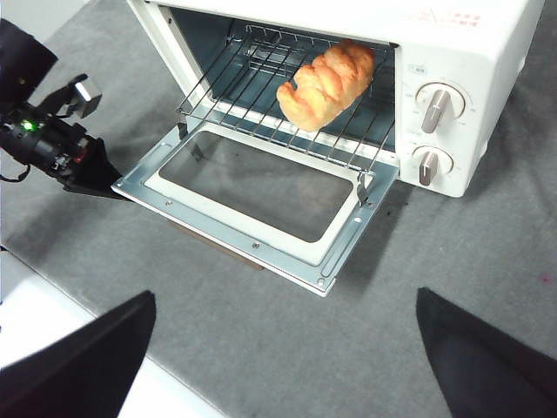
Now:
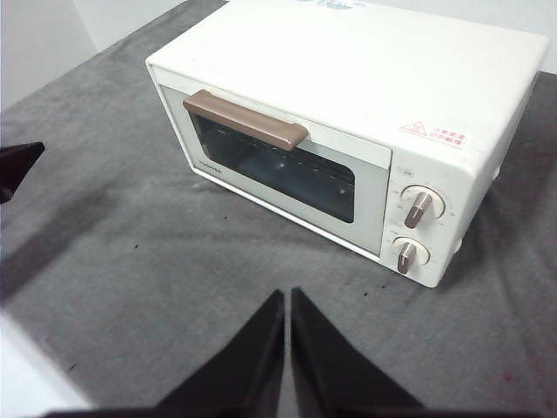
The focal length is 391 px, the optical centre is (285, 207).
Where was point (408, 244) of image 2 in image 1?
[429, 153]
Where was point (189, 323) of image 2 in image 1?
[215, 262]
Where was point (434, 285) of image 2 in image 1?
[460, 194]
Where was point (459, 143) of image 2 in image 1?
[474, 25]
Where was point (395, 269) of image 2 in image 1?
[417, 183]
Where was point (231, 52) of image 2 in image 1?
out of view
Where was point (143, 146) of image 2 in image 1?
[144, 94]
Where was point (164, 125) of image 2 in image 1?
[163, 69]
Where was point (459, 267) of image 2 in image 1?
[486, 174]
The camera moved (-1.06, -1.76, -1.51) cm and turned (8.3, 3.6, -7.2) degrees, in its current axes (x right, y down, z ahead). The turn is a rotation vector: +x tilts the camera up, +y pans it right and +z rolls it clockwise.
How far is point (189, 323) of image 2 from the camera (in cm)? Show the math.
In image 1: (215, 262)
Lens distortion: small
Without the rotation = (215, 262) rotated by (-8.3, -3.6, 7.2) degrees = (176, 311)
Shift in x = 176 - 189 = -13 px
Pixels from centre = 176 - 285 = -109 px
Depth = (focal length * move right - pixels from centre * move ahead) / shift = (391 * (-1.06) - (-109) * (-1.51)) / (-13) = (-414.46 - 164.59) / (-13) = -579.05 / (-13) = 44.5 cm
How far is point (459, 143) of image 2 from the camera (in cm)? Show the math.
In image 1: (474, 25)
Lens distortion: small
Without the rotation = (474, 25) rotated by (-8.3, -3.6, 7.2) degrees = (452, 115)
Shift in y = 115 - 143 = -28 px
Pixels from centre = 115 - 207 = -92 px
Depth = (focal length * move down - pixels from centre * move ahead) / shift = (391 * (-1.76) - (-92) * (-1.51)) / (-28) = (-688.16 - 138.92) / (-28) = -827.08 / (-28) = 29.5 cm
